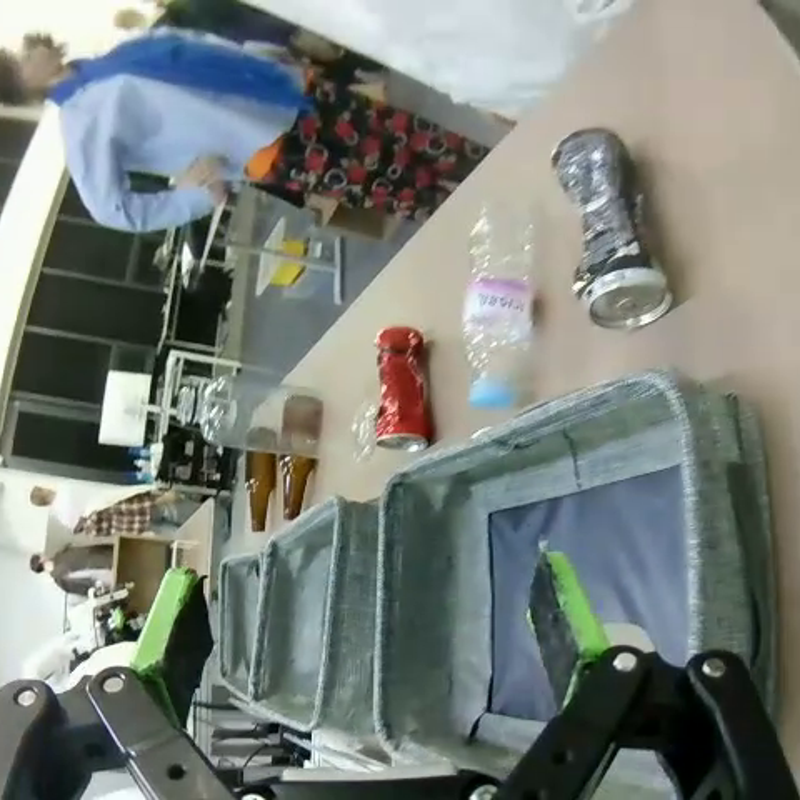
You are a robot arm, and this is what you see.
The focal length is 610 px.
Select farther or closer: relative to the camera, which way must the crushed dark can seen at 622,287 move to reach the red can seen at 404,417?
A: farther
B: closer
A: farther
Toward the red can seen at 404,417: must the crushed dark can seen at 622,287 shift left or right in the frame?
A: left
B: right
A: left
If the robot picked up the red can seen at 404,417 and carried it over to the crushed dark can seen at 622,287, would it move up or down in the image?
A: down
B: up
B: up
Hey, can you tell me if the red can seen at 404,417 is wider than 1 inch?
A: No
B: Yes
B: Yes
